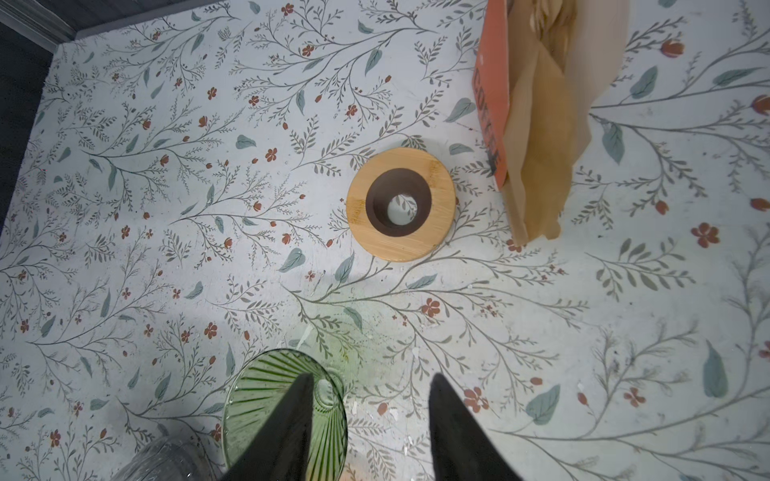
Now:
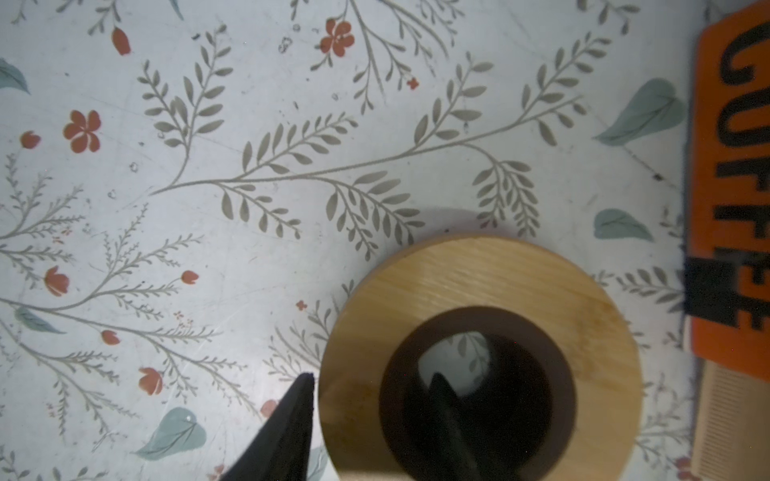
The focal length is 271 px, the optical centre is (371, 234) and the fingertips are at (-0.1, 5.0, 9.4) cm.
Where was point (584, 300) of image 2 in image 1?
[426, 161]
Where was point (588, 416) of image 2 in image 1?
[436, 199]
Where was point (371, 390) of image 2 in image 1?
[362, 201]
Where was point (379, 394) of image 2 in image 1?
[363, 202]
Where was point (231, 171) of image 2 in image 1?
[317, 157]
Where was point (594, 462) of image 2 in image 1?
[441, 215]
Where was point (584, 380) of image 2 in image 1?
[433, 187]
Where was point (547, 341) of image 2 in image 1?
[418, 175]
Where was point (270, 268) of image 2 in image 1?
[330, 188]
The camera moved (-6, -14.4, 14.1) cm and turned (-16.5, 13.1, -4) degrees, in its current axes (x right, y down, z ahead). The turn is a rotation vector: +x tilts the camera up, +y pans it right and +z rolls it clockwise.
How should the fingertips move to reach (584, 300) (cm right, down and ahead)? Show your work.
In image 1: (426, 161)
Lens distortion: small, but non-square pixels can throw off triangulation
Depth by eye ≈ 7.8 cm
Right of the camera = (x − centre x) × depth / focal length = (584 − 371) × 7.8 / 271 = 6.1 cm
Down from the camera = (y − centre y) × depth / focal length = (300 − 234) × 7.8 / 271 = 1.9 cm
Offset = (right, down, depth) − fingertips = (6.1, 1.9, 7.8) − (-0.1, 5.0, 9.4) = (6.2, -3.1, -1.6) cm
Between the fingers? no
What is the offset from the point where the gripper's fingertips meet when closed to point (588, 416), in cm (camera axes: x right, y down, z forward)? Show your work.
In image 1: (436, 199)
Lens distortion: small
Without the rotation = (436, 199) rotated by (16.5, -13.1, 4) degrees = (380, 119)
Disparity in y = 119 − 416 = -297 px
Pixels from centre = 119 − 234 = -115 px
Depth = (focal length × move down − pixels from centre × move ahead) / disparity = (271 × (-14.4) − (-115) × 14.1) / (-297) = (-3902.4 − (-1621.5)) / (-297) = -2280.9 / (-297) = 7.7 cm
Right of the camera ≈ 6.2 cm
Down from the camera ≈ 4.9 cm
Offset = (right, down, depth) − fingertips = (6.2, 4.9, 7.7) − (-0.1, 5.0, 9.4) = (6.3, -0.1, -1.7) cm
Between the fingers? no
